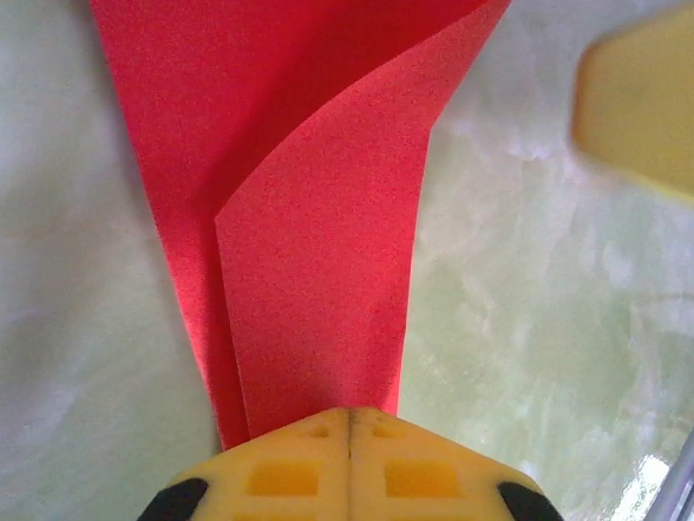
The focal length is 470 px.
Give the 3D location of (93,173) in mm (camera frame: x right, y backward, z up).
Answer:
(-37, -68, 13)

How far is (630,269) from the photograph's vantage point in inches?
7.10

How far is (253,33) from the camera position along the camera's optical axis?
7.9cm

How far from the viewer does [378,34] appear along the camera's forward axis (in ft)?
0.314

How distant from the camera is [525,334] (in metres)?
0.137

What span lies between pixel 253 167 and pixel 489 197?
0.231 ft

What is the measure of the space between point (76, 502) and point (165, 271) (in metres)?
0.036

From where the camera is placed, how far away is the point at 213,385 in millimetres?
78

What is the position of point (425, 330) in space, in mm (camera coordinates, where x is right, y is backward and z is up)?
(19, -111, -17)

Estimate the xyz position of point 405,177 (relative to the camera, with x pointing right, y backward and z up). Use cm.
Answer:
(1.3, -10.2, 1.8)

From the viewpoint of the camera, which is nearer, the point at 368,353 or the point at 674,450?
the point at 368,353

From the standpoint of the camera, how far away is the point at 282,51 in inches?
3.25

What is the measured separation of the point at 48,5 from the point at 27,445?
6.1 cm

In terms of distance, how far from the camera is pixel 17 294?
6.3 cm

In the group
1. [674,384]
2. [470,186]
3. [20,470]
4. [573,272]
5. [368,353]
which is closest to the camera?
[20,470]

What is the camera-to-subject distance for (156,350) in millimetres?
74

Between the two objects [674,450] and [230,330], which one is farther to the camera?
[674,450]

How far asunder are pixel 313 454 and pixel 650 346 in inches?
7.16

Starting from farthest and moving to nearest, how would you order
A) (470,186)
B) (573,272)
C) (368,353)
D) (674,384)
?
(674,384) → (573,272) → (470,186) → (368,353)

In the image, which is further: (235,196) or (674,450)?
(674,450)

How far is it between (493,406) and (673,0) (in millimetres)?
193

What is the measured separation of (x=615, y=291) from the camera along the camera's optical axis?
0.565ft
